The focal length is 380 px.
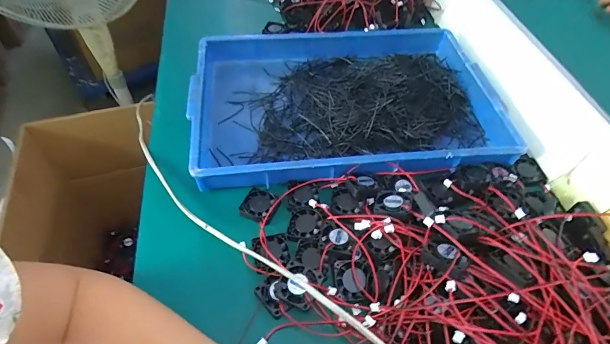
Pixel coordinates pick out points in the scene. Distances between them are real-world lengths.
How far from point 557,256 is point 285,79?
1.451ft

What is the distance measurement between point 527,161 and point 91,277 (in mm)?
535

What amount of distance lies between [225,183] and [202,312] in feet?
0.499

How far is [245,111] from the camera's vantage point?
577mm

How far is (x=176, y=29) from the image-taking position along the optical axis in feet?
2.768

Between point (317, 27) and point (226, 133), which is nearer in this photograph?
point (226, 133)

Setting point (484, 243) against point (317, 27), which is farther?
point (317, 27)

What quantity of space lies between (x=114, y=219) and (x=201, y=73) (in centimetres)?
70.8

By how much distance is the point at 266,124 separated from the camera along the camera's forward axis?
1.787ft

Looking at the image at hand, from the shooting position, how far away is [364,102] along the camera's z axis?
527mm

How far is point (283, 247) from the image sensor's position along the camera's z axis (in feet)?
1.403

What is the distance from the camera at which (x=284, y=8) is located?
790 mm

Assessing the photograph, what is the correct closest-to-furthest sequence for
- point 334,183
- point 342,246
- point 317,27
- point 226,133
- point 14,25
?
point 342,246 < point 334,183 < point 226,133 < point 317,27 < point 14,25

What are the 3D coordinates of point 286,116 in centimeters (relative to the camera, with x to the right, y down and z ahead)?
(-2.7, -8.1, 56.0)

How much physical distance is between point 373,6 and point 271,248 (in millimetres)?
512

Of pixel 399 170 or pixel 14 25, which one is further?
pixel 14 25

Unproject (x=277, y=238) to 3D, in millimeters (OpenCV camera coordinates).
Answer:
(-32, 75, 434)

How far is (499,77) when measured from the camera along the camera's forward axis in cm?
63.1

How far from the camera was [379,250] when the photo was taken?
39.8cm

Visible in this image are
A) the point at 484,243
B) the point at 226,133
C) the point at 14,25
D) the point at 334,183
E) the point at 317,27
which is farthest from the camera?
the point at 14,25

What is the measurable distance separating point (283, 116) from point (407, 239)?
0.855 feet

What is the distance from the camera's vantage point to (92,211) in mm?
1053

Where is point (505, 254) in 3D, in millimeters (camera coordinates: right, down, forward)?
(196, 81, 372)
